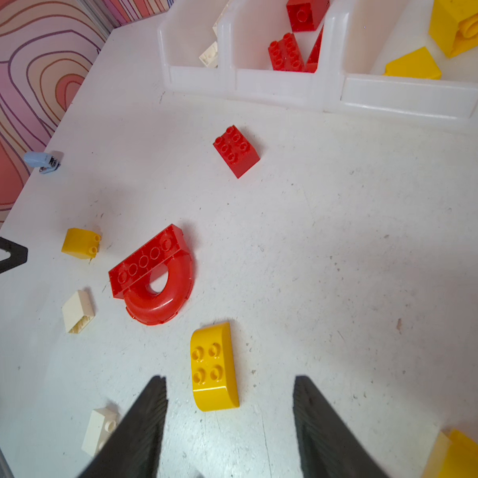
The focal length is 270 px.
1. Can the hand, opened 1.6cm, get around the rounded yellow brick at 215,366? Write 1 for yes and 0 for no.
0
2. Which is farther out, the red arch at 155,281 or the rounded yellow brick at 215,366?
The red arch, by depth.
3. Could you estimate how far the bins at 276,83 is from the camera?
I'd say 26.8cm.
